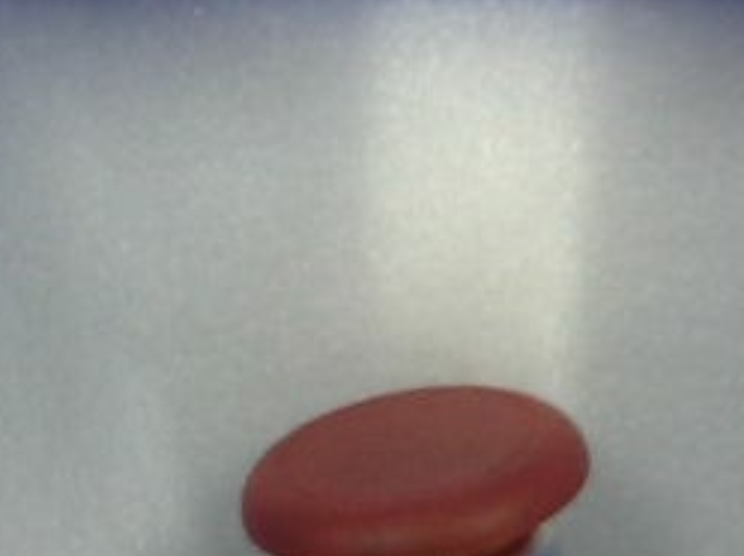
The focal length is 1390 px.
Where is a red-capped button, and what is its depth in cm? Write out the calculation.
Pixel: (419, 488)
Endpoints: (247, 520), (586, 463)
Span in pixels = √((586 - 247)² + (520 - 463)²) = 344 px
Real span ≈ 4.2 cm
Depth = focal length · real span / span in pixels = 1390 · 4.2 / 344 = 17.0 cm
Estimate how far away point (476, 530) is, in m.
0.153
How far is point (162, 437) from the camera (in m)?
0.179
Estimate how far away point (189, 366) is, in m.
0.177
